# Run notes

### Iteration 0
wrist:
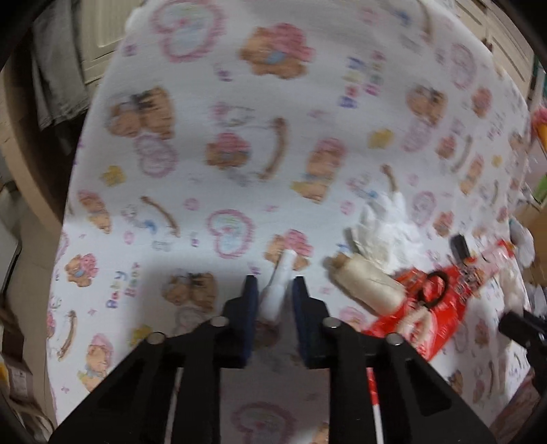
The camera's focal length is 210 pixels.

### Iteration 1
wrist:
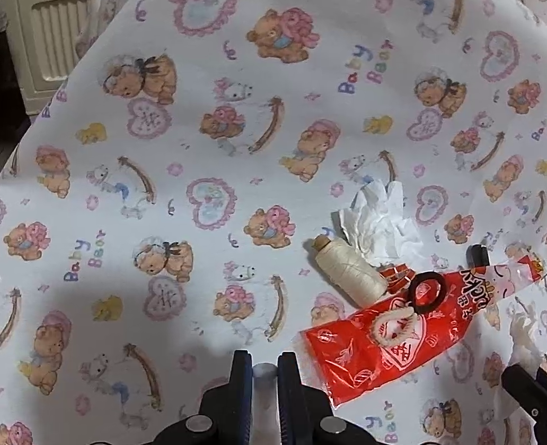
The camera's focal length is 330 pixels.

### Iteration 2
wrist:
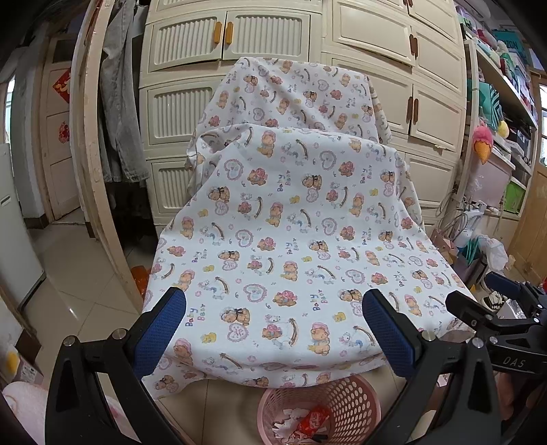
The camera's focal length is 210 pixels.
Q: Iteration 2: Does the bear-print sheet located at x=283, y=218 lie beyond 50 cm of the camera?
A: No.
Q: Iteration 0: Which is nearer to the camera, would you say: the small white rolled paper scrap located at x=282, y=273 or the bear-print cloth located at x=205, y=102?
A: The bear-print cloth.
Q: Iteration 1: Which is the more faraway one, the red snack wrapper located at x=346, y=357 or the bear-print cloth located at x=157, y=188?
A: The bear-print cloth.
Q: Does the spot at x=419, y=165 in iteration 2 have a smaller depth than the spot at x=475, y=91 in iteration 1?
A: No.
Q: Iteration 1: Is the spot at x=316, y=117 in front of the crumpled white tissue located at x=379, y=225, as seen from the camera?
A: Yes.
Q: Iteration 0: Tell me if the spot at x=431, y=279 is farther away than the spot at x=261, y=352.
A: Yes.
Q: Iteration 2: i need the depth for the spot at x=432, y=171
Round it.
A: Approx. 70 cm.
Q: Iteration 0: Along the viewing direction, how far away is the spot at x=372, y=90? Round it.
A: Approx. 9 cm.
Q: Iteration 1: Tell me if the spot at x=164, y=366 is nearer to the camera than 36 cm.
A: Yes.
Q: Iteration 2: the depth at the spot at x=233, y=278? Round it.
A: Approx. 31 cm.
